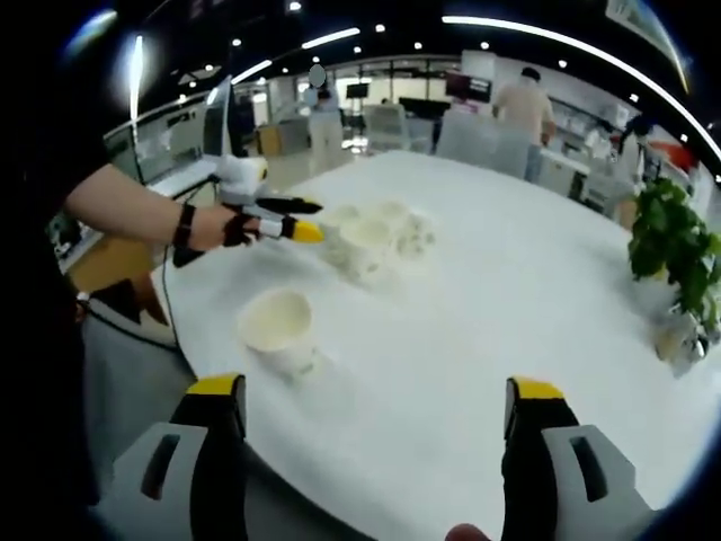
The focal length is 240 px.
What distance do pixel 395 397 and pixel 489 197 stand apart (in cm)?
66.3

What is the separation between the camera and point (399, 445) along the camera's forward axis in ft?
0.625

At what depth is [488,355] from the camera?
265 millimetres

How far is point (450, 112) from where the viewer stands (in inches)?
36.63

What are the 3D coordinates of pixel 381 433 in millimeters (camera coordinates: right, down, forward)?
(9, 160, 202)

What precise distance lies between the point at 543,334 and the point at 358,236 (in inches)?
12.20

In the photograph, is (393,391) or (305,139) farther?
(305,139)

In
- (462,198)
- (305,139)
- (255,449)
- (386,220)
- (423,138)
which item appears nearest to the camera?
(255,449)

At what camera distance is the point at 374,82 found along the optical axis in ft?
15.067

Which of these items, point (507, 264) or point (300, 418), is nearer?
point (300, 418)

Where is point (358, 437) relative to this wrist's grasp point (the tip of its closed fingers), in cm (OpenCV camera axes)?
(-2.5, 10.8, 7.0)

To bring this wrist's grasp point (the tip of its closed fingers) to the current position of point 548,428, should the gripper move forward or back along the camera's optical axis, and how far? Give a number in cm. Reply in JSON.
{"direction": "back", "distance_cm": 7.5}

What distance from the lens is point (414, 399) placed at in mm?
230

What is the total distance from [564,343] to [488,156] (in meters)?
0.947

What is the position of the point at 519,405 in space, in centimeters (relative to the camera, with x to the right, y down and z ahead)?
(5.8, 5.1, 7.0)

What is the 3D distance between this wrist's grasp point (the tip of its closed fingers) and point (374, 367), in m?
0.144

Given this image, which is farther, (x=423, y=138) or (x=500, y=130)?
(x=423, y=138)

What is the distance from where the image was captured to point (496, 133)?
2.772 ft

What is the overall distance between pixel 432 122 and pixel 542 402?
4.620 meters

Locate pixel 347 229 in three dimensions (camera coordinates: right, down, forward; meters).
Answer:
(-0.035, -0.063, 0.334)

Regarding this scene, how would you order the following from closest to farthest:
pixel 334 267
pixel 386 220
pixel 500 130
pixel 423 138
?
pixel 386 220 → pixel 334 267 → pixel 500 130 → pixel 423 138

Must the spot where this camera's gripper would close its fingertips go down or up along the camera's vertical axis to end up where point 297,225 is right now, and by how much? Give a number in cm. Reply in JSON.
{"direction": "up", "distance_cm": 12.1}

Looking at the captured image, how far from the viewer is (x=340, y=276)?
1.259ft

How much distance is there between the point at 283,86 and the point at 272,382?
260.49 inches

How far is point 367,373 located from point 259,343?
0.415 ft

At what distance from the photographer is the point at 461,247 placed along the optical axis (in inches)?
17.54

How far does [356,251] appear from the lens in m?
0.324
